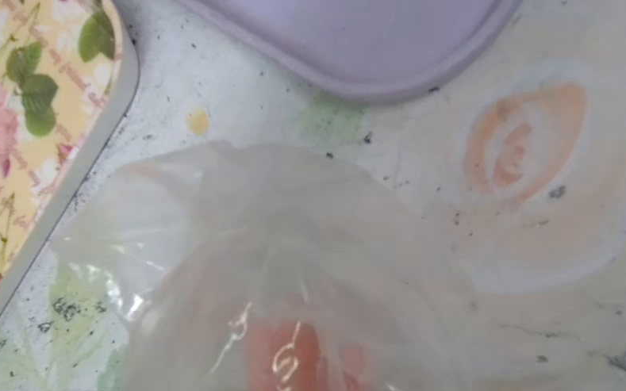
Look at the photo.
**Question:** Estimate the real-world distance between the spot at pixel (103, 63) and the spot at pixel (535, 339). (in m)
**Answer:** 0.163 m.

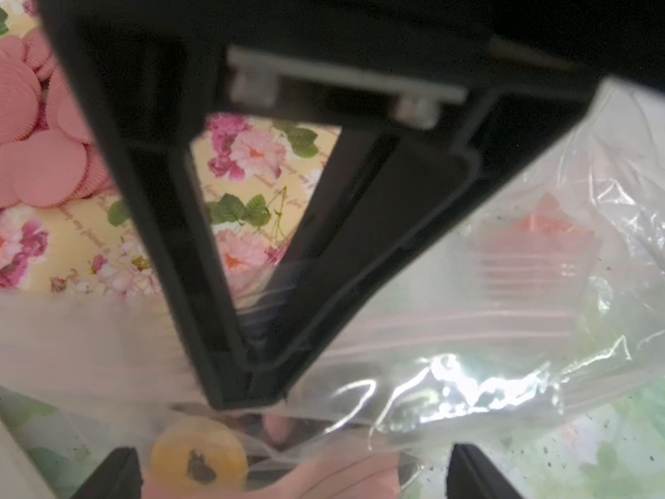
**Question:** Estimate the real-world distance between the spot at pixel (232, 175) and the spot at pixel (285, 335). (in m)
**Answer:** 0.178 m.

